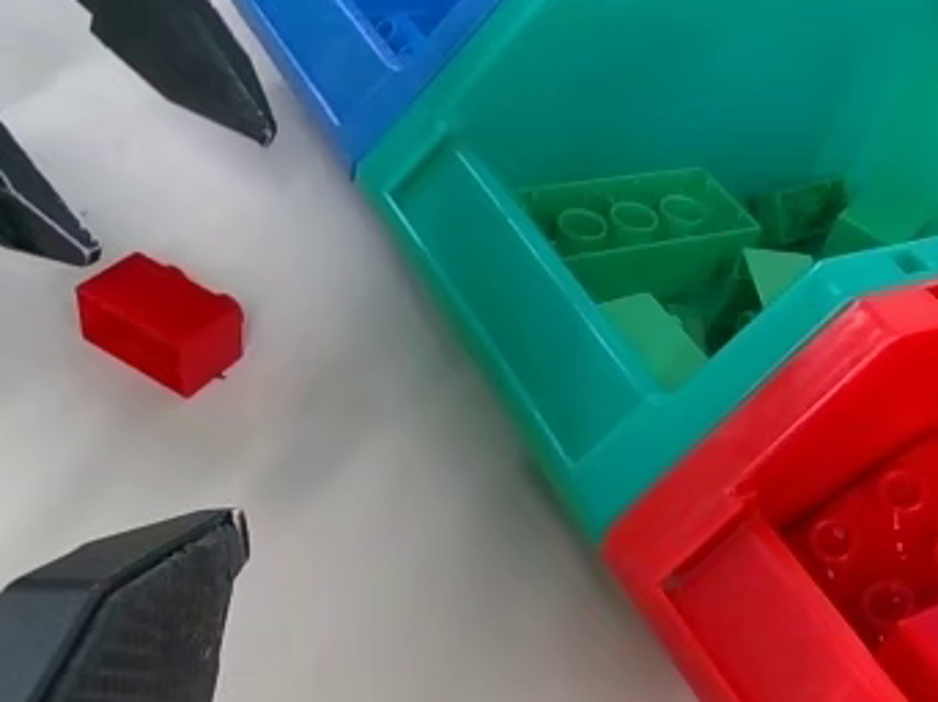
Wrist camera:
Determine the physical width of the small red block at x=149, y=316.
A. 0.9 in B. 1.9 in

A

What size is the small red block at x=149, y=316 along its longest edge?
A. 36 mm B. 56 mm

A

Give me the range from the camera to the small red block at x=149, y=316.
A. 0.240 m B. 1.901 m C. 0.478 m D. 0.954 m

A

